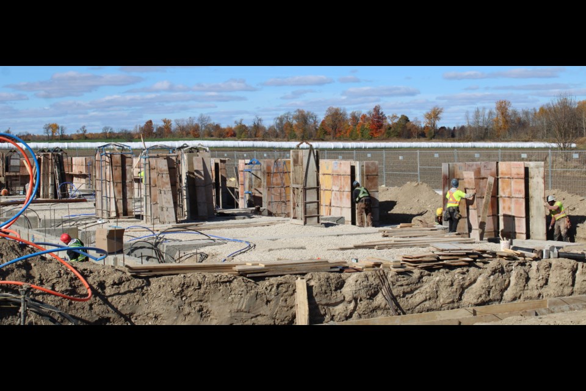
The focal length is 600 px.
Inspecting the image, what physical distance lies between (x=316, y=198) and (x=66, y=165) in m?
24.5

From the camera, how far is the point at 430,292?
41.7ft

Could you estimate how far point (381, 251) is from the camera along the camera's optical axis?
14.5m

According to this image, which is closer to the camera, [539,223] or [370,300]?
[370,300]

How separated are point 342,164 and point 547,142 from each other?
3330 centimetres

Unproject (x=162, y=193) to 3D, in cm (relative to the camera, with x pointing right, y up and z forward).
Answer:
(-413, 5, 1908)

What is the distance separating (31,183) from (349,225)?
1274cm

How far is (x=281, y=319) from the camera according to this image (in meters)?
11.7

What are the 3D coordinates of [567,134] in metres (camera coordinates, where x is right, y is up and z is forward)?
(18.17, 4.06, 39.81)

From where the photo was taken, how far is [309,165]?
60.6 ft

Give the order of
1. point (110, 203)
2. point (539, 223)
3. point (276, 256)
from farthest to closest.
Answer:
1. point (110, 203)
2. point (539, 223)
3. point (276, 256)

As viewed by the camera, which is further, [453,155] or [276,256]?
[453,155]

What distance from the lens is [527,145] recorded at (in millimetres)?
55250

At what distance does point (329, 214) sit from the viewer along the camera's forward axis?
2177 centimetres

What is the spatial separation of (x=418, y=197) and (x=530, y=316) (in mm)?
12600

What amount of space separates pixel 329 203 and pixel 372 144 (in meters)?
47.4

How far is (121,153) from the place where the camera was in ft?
68.3

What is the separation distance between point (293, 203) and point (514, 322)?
1023 centimetres

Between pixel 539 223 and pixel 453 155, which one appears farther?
pixel 453 155

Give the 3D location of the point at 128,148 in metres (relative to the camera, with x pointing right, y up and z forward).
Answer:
(-6.28, 1.78, 22.95)

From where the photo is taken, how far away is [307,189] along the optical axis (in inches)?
728

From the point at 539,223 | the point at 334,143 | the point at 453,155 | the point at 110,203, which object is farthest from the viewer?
the point at 334,143

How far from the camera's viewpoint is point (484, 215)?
16.8 meters
